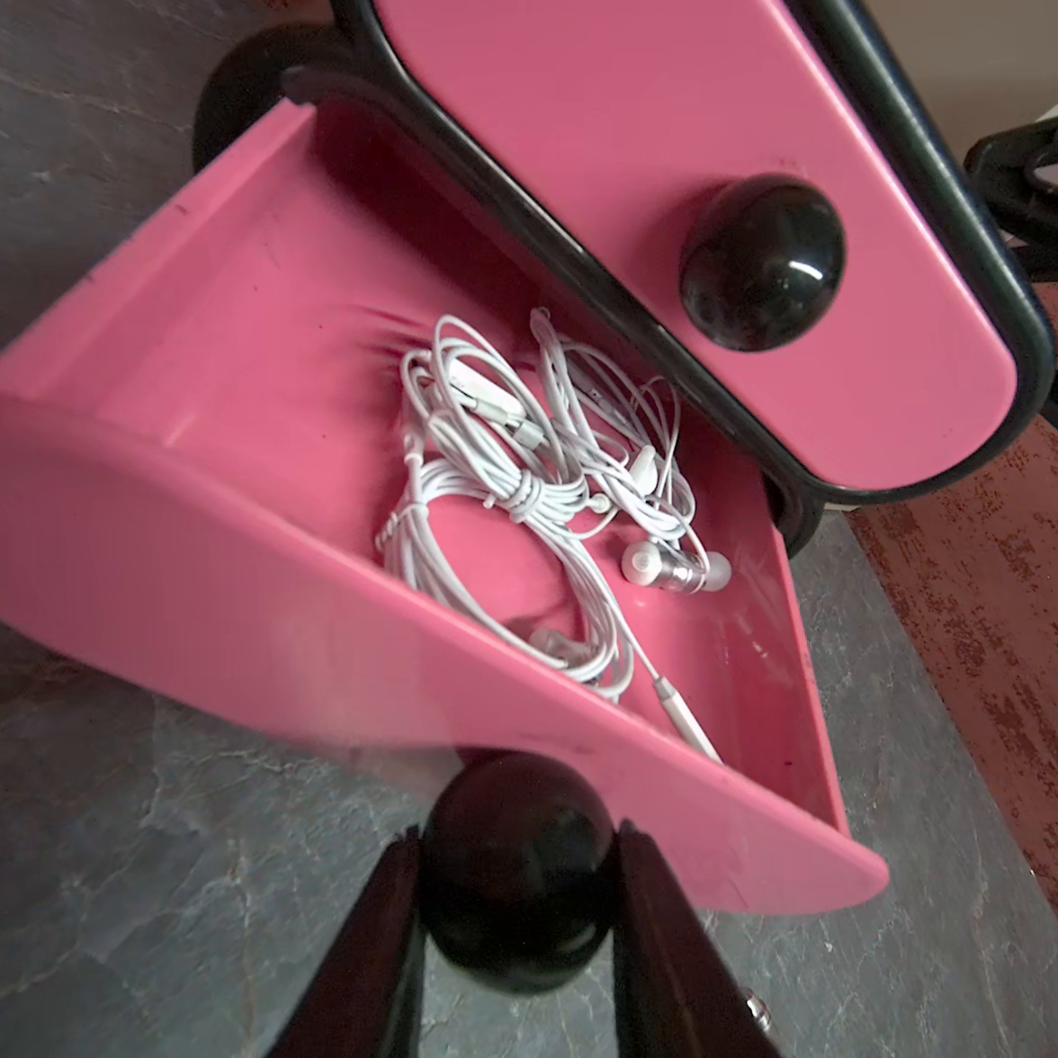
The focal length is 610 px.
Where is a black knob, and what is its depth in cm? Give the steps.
Location: (763, 254)
Edge pixels: (694, 229), (833, 299)
Size in pixels = √((833 − 694)² + (299 − 229)²) = 156 px
Actual size ≈ 2.9 cm
Depth = focal length × actual size / size in pixels = 610 × 2.9 / 156 = 11.3 cm
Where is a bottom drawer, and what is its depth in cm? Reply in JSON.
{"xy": [151, 487], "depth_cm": 6.7}
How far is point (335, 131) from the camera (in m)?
0.14
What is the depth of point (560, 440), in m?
0.17
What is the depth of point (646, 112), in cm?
12.0
